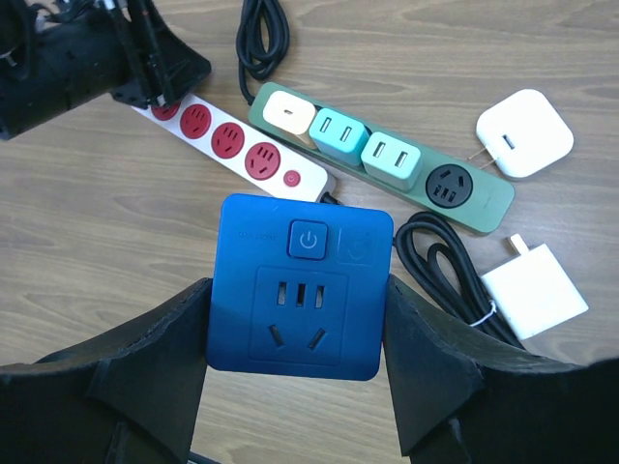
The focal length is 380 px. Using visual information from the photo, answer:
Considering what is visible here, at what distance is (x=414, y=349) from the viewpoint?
0.319 feet

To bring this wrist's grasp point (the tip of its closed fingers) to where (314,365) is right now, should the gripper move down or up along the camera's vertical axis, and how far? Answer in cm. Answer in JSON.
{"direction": "down", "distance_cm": 2.4}

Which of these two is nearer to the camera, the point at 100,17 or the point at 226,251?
the point at 226,251

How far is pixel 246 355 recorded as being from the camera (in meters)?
0.12

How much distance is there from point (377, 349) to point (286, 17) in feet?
1.19

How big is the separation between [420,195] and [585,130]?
0.479ft

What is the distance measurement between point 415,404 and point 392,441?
0.28 metres

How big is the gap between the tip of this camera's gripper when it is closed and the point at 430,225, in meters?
0.20

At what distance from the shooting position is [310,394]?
0.36 metres

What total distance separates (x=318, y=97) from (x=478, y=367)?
1.178 feet

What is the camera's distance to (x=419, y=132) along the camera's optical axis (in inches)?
13.81

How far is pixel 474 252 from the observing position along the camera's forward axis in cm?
32.9

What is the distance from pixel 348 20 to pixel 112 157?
31.0 centimetres

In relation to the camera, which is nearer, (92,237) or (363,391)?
(363,391)

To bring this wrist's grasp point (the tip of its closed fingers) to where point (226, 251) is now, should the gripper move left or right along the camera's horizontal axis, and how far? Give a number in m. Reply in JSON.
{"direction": "left", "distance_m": 0.022}

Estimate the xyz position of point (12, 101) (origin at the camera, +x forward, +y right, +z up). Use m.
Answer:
(0.257, -0.203, 0.091)

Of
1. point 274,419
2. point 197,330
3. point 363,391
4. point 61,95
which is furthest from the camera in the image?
point 274,419

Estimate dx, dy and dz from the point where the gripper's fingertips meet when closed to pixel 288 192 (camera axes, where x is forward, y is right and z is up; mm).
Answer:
(202, -15, 58)

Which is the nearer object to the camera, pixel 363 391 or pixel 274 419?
pixel 363 391

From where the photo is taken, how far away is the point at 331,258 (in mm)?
128

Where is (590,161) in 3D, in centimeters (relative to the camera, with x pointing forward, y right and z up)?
(30.8, 22.8, 6.0)

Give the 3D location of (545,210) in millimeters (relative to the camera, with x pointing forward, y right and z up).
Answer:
(315, 195, 20)

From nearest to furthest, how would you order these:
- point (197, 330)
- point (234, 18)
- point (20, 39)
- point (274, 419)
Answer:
point (197, 330)
point (20, 39)
point (274, 419)
point (234, 18)

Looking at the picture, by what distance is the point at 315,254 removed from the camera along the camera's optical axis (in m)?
0.13

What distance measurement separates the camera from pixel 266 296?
126mm

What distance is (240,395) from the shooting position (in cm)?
38.2

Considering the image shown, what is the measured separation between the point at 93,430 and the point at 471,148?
13.53 inches
